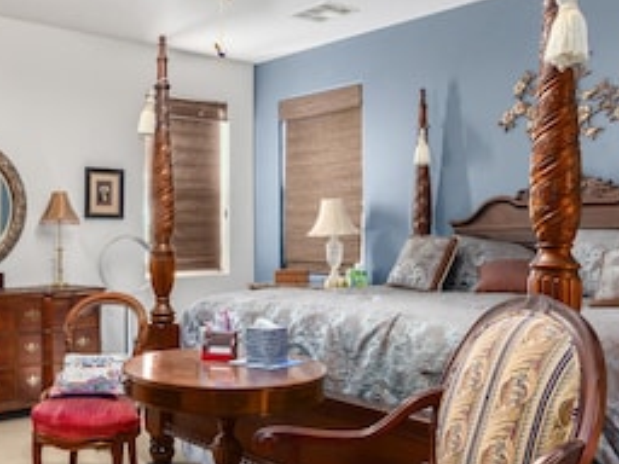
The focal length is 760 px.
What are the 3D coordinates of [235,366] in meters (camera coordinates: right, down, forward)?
(-0.27, 0.47, 2.67)

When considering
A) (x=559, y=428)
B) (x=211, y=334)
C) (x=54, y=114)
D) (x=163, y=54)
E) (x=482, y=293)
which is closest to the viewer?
(x=559, y=428)

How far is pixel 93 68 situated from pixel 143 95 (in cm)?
50

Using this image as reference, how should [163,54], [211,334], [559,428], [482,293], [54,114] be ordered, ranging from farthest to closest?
1. [54,114]
2. [482,293]
3. [163,54]
4. [211,334]
5. [559,428]

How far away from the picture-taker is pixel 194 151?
6.40 meters

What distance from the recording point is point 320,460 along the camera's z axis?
3.15 metres

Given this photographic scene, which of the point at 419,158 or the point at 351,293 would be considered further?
the point at 419,158

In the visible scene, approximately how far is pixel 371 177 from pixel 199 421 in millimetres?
2786

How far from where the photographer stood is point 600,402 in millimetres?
1828

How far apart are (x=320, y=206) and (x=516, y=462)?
4.44 meters

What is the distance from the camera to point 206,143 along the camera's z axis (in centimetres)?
651

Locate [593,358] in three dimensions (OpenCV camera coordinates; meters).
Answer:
(0.61, 0.28, 1.87)

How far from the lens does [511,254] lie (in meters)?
4.88

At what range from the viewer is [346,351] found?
3.19m

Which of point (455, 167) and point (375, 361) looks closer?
point (375, 361)

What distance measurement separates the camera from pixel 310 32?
587 cm

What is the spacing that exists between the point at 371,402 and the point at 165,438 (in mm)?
1266

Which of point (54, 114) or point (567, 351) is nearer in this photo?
point (567, 351)

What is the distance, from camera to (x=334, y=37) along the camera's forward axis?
6089mm

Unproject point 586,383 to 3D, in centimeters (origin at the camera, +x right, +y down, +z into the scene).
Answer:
(59, 33, 185)

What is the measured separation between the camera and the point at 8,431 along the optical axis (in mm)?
4426

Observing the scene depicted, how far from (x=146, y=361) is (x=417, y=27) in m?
3.78

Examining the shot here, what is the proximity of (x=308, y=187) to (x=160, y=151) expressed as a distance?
2795mm
